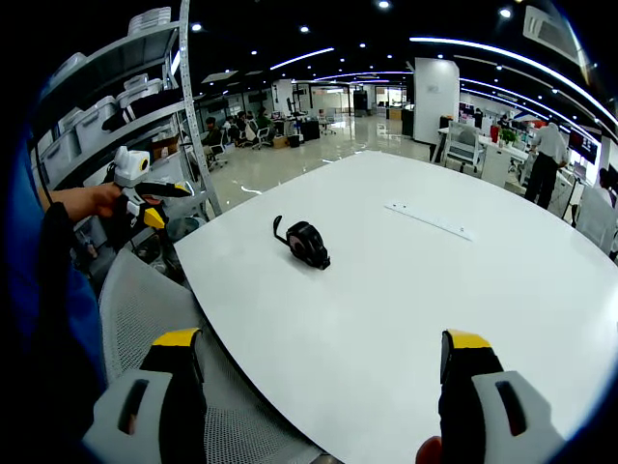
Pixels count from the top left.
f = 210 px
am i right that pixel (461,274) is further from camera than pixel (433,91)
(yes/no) No
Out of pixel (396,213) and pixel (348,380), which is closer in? pixel (348,380)
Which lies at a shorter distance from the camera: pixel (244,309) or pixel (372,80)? pixel (244,309)
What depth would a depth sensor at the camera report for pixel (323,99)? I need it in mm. 5421
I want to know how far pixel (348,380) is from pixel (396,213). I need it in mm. 485
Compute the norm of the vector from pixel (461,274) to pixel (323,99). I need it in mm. 6720
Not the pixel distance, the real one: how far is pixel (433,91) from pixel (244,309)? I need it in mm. 5702
